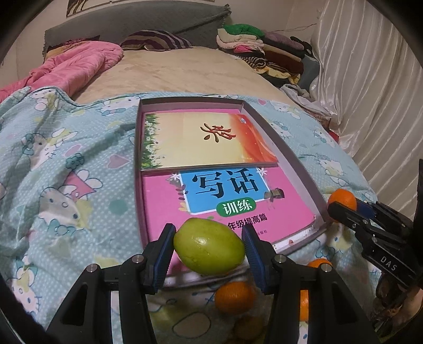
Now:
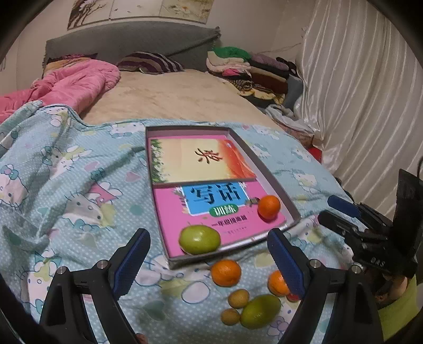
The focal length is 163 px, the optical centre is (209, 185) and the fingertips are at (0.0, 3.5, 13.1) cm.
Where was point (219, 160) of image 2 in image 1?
[231, 138]
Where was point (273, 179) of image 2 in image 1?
[299, 165]
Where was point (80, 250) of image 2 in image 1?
[49, 262]
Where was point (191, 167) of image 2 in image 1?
[194, 147]
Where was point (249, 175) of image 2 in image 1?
[270, 158]
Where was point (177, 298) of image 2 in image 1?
[167, 332]
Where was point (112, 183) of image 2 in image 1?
[92, 171]
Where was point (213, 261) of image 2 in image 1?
[218, 284]
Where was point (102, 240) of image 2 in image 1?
[78, 246]
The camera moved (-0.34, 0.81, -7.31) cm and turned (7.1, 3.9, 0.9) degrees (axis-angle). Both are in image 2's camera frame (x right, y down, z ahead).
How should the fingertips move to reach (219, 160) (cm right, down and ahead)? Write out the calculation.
In image 1: (231, 138)
Lens distortion: small
Corrected for the turn = (231, 138) rotated by (-7.1, -3.9, -0.9) degrees = (219, 159)
Parallax in y = 159 - 160 = -1 px, too small to triangulate
Depth by eye: about 33.7 cm
Right of the camera = (x - centre x) * depth / focal length = (219 - 209) * 33.7 / 163 = 2.1 cm
Down from the camera = (y - centre y) * depth / focal length = (160 - 185) * 33.7 / 163 = -5.2 cm
Offset = (right, down, depth) - fingertips = (2.1, -5.2, 33.7) - (0.0, 3.5, 13.1) = (2.1, -8.7, 20.6) cm
If I closed now, would that point be between the fingertips? no
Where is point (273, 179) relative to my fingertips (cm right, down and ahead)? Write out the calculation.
In image 1: (299, 165)
Lens distortion: too large to triangulate
Depth by eye: about 31.0 cm
Right of the camera: about 12.7 cm
Down from the camera: about -1.1 cm
Offset = (right, down, depth) - fingertips = (12.7, -1.1, 31.0) - (0.0, 3.5, 13.1) = (12.7, -4.6, 17.9) cm
If I closed now, would that point be between the fingertips? no
